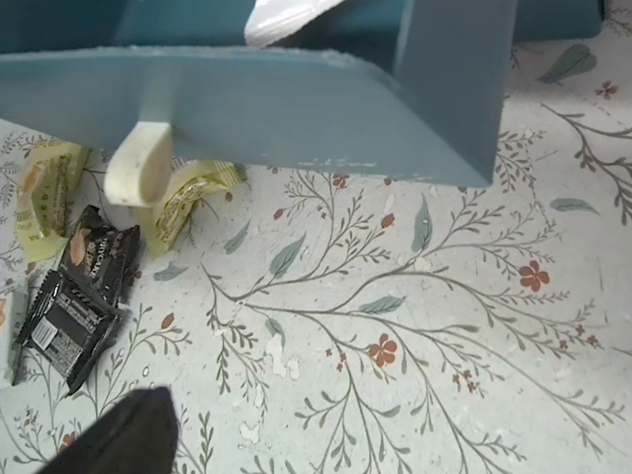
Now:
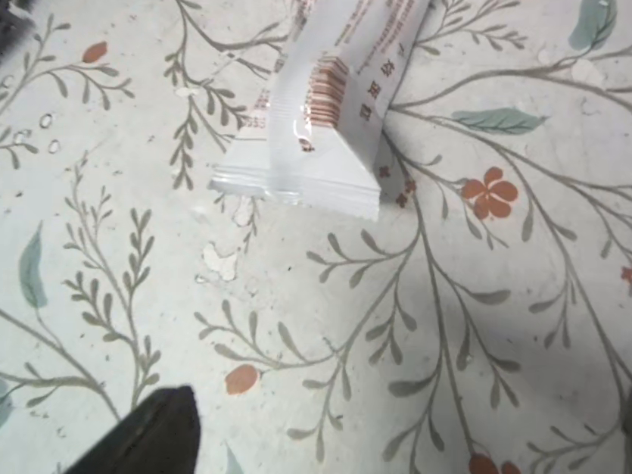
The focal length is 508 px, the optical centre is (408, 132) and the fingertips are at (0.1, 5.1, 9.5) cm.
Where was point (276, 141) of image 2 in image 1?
[270, 349]
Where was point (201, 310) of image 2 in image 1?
[243, 466]
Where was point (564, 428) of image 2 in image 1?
out of view
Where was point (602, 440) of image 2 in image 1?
out of view
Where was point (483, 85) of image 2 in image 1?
[372, 286]
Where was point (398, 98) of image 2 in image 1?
[331, 306]
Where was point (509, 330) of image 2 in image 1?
[402, 429]
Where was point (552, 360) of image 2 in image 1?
[425, 440]
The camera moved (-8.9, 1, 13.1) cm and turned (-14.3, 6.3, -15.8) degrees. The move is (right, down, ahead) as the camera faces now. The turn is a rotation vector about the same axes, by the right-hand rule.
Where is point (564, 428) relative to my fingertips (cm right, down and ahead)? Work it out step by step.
In image 1: out of view, so can't triangulate
Estimated depth: about 13.3 cm
Right of the camera: about 4.1 cm
Down from the camera: about 7.2 cm
Offset = (right, down, depth) - fingertips = (4.1, 7.2, 13.3) - (0.1, 5.1, 9.5) = (4.0, 2.1, 3.8) cm
If I closed now, would that point be between the fingertips? no
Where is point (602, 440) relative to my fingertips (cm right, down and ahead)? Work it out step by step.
In image 1: out of view, so can't triangulate
Estimated depth: about 13.1 cm
Right of the camera: about 5.0 cm
Down from the camera: about 7.4 cm
Offset = (right, down, depth) - fingertips = (5.0, 7.4, 13.1) - (0.1, 5.1, 9.5) = (4.9, 2.3, 3.6) cm
If I closed now, would that point be between the fingertips? no
